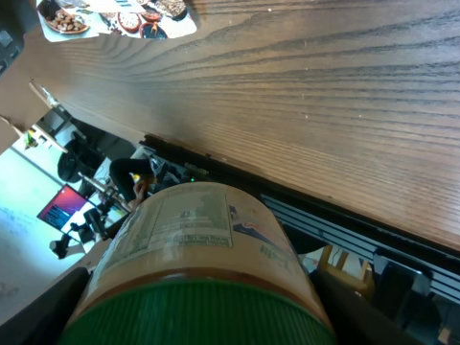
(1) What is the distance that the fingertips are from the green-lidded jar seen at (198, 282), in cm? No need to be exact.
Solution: 3 centimetres
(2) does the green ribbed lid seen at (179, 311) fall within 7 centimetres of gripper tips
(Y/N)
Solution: Y
